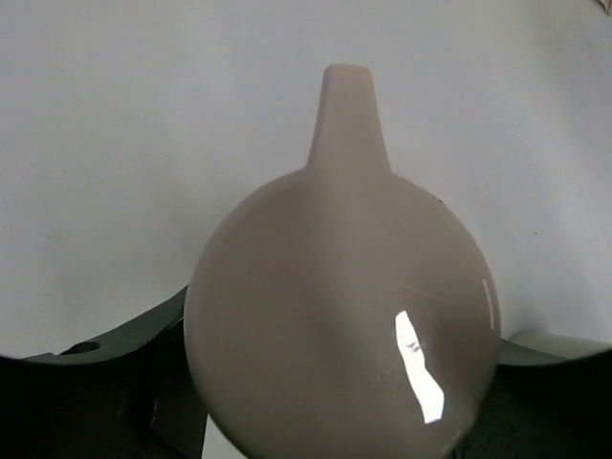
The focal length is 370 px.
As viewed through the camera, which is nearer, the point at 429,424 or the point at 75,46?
the point at 429,424

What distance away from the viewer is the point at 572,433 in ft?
0.147

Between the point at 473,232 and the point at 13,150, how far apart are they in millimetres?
329

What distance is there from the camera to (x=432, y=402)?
0.234 feet

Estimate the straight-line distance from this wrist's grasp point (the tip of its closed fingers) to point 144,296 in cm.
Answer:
13.8

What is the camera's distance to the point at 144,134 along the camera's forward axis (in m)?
0.254

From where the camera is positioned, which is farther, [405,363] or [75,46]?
[75,46]

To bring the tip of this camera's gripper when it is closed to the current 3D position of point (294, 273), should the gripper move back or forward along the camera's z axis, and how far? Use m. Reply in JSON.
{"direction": "back", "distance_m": 0.071}

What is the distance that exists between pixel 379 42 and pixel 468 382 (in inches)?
11.81

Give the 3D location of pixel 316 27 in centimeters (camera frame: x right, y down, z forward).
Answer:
(0.7, -16.3, 29.3)

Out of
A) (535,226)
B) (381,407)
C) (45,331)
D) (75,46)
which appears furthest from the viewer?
(535,226)

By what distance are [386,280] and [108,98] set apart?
0.253 metres

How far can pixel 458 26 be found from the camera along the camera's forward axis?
0.321 m

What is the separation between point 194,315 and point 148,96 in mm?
228

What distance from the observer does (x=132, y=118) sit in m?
0.254

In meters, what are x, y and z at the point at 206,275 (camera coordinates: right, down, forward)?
(-0.022, 0.010, 0.083)

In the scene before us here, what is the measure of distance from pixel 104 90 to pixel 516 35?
0.347 metres

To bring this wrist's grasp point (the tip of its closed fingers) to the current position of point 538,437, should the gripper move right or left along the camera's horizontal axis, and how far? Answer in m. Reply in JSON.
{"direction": "right", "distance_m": 0.034}

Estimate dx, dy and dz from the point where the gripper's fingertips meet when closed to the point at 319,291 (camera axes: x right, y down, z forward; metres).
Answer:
(0.004, -0.007, -0.073)

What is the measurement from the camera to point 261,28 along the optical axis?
283 mm

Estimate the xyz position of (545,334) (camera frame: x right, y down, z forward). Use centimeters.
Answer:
(18.3, 7.8, 28.3)

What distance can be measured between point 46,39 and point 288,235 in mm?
276

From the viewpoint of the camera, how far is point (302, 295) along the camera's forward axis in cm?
7.7

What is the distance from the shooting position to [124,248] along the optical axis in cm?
24.1

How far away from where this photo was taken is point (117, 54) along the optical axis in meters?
0.258

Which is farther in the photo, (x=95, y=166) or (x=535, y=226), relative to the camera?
(x=535, y=226)

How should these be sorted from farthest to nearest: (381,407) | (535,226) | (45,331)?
(535,226) > (45,331) > (381,407)
